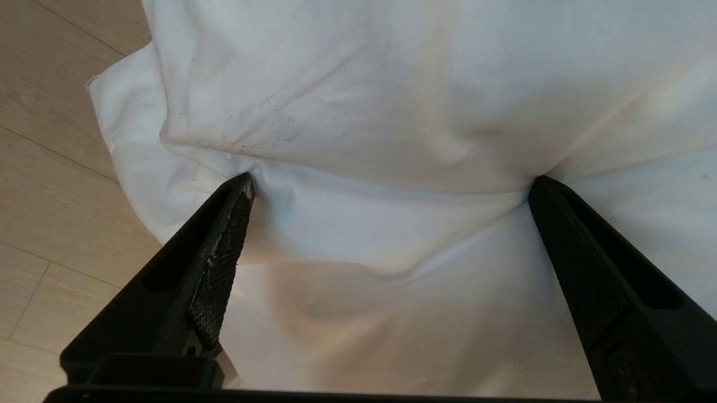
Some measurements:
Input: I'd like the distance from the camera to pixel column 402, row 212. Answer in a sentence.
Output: The depth of pixel column 402, row 212 is 12.1cm.
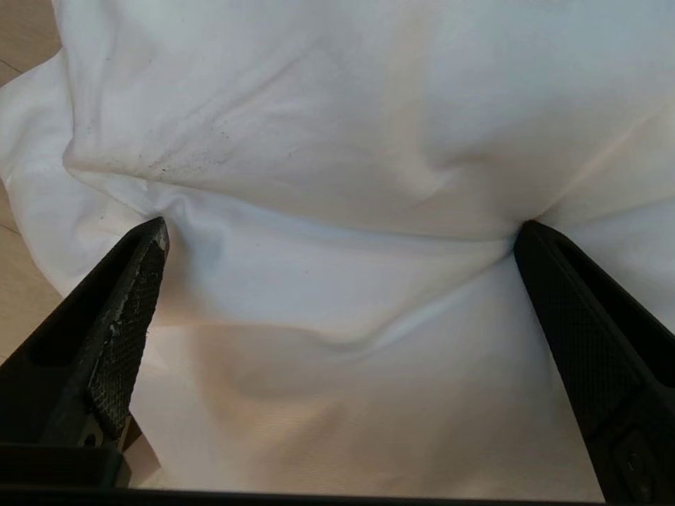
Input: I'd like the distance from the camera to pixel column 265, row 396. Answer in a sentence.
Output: The depth of pixel column 265, row 396 is 14.5cm.
